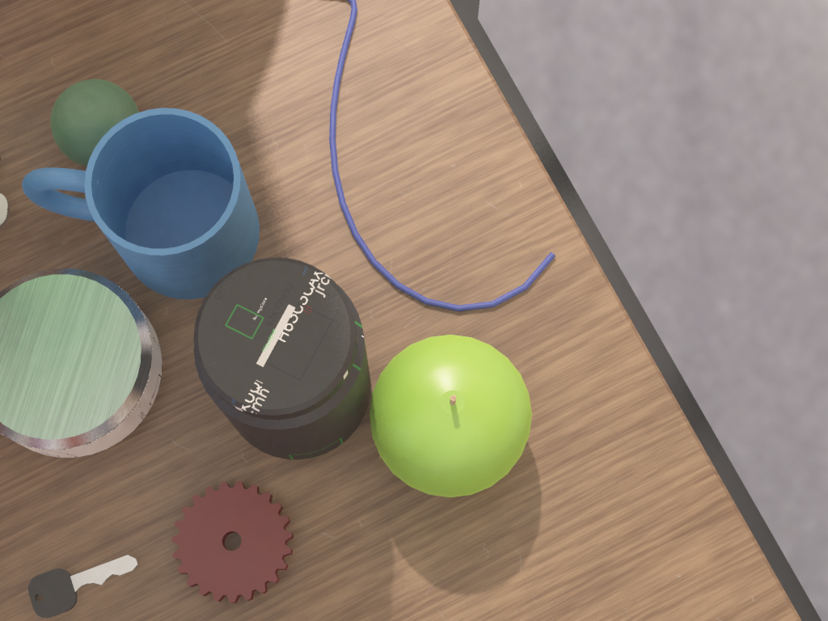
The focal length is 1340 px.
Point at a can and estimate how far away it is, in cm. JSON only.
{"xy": [73, 363], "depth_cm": 60.7}
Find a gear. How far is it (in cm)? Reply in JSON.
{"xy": [213, 532], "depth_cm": 61.4}
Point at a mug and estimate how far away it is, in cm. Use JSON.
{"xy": [162, 200], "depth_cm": 65.9}
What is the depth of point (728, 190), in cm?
110.5
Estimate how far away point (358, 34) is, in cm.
68.5
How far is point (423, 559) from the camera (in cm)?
62.0
